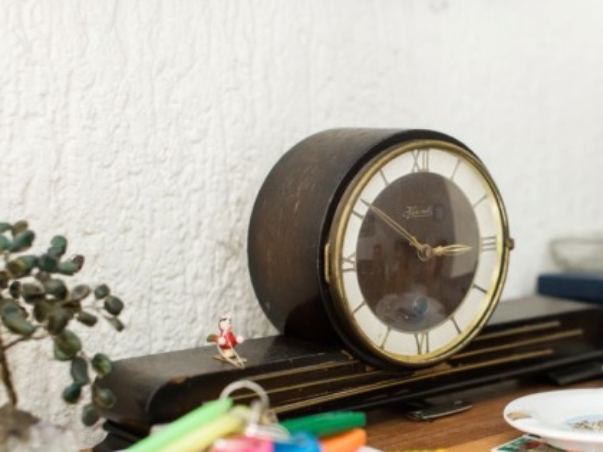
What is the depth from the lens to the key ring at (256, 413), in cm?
66.6
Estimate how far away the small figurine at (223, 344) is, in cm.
87.9
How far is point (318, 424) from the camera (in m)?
0.744
